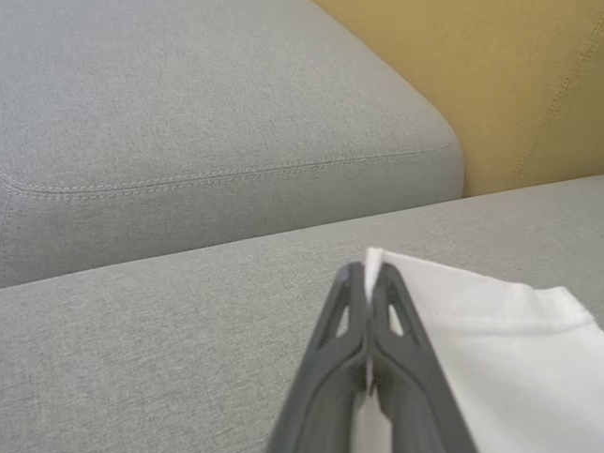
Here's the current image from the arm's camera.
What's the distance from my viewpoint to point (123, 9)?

about 60.9 cm

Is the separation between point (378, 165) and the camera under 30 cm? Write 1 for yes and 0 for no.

0

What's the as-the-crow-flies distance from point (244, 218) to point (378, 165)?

about 16.9 cm

